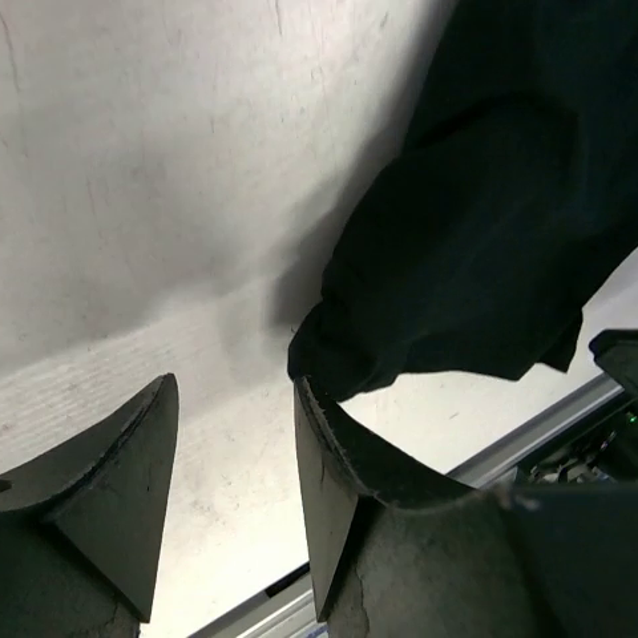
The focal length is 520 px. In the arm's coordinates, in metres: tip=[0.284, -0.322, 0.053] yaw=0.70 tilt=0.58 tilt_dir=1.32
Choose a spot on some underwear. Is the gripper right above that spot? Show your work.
Underwear: at (497, 200)
Spot straight below the gripper: (190, 324)
Offset right in the image ≈ 0.095 m
Offset up in the image ≈ 0.039 m
Image right, in the arm's axes = (cos(yaw), sin(yaw)) = (cos(0.70), sin(0.70)) = (0.765, 0.644)
Image up, in the arm's axes = (-sin(yaw), cos(yaw)) = (-0.644, 0.765)
Move = offset right × image right + offset up × image up = 0.095 × (0.765, 0.644) + 0.039 × (-0.644, 0.765) = (0.048, 0.091) m
Target = tip + move = (0.284, -0.322) + (0.048, 0.091) = (0.332, -0.231) m
Distance to move = √(0.048² + 0.091²) = 0.103 m
Lined up (within 0.02 m)? 0.103 ≥ 0.02, so no
